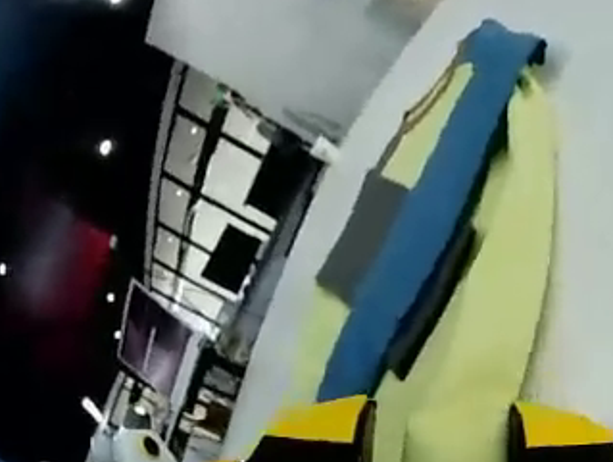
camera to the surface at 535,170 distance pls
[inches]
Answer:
Somewhere near 6.6 inches.
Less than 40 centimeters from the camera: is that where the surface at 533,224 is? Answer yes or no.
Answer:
Yes
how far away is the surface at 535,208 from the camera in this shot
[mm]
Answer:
It's 154 millimeters away.
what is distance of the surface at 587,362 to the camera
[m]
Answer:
0.101 meters from the camera.
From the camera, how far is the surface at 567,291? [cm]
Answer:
Somewhere near 12.3 centimeters.
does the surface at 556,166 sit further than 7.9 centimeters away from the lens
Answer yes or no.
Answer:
Yes
